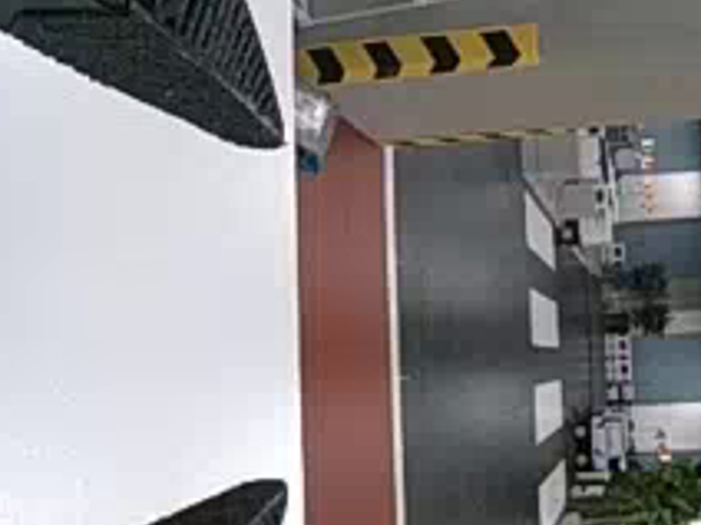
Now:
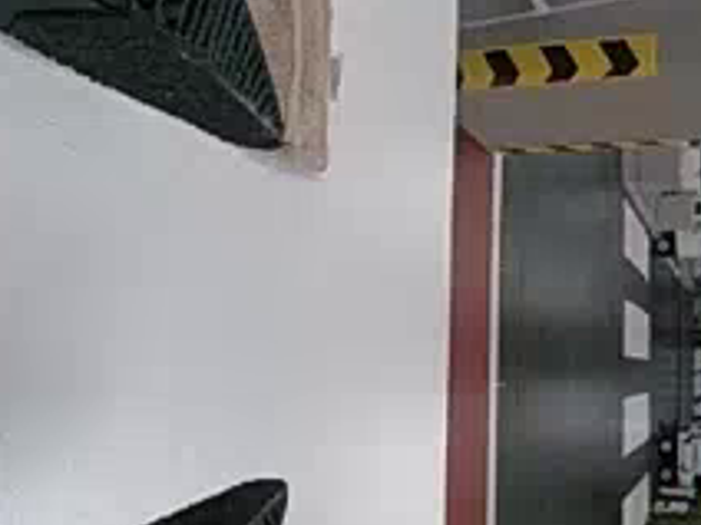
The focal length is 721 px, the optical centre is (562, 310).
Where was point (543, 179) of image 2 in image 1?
[438, 172]
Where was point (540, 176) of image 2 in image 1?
[434, 168]
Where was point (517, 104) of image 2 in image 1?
[403, 96]
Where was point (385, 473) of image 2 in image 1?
[228, 451]
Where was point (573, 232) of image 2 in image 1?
[473, 224]
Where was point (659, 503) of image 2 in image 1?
[576, 488]
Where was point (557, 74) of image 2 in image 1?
[440, 65]
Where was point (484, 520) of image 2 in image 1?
[393, 515]
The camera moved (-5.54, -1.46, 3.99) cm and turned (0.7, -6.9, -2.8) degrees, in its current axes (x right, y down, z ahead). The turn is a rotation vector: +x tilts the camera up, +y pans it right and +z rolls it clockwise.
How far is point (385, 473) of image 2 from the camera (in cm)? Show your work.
Same point in image 1: (228, 451)
Lens distortion: small
Corrected for the turn = (228, 451) rotated by (-0.7, 6.9, 2.8) degrees = (321, 440)
Parallax in x = 321 - 385 = -64 px
Pixels from centre = 321 - 562 = -241 px
Depth = (focal length * move right - pixels from centre * move ahead) / parallax = (721 * (-5.54) - (-241) * 3.99) / (-64) = (-3994.34 - (-961.59)) / (-64) = -3032.75 / (-64) = 47.4 cm
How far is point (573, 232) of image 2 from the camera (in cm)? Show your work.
Same point in image 1: (473, 224)
Lens distortion: small
Corrected for the turn = (473, 224) rotated by (-0.7, 6.9, 2.8) degrees = (564, 231)
Parallax in x = 564 - 573 = -9 px, too small to triangulate
Depth by eye ≈ 473.8 cm
